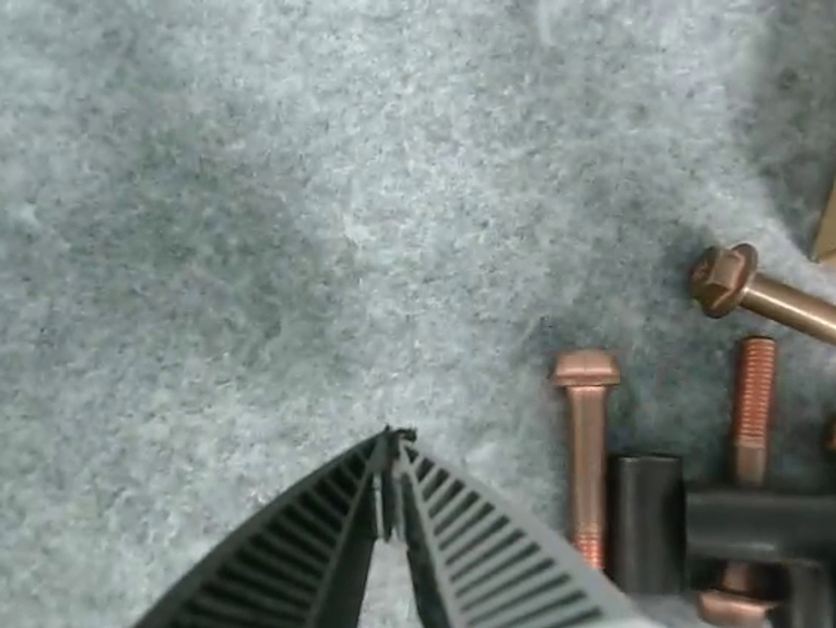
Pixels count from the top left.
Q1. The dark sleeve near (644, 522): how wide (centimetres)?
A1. 1.9 centimetres

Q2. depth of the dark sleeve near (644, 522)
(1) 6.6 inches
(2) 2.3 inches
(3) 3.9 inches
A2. 1

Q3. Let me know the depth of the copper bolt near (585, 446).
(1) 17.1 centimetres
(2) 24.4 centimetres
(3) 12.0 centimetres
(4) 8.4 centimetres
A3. 1

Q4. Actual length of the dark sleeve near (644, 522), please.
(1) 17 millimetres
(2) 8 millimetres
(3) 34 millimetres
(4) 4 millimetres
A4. 3

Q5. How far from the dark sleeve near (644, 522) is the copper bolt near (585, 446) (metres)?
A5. 0.023 metres

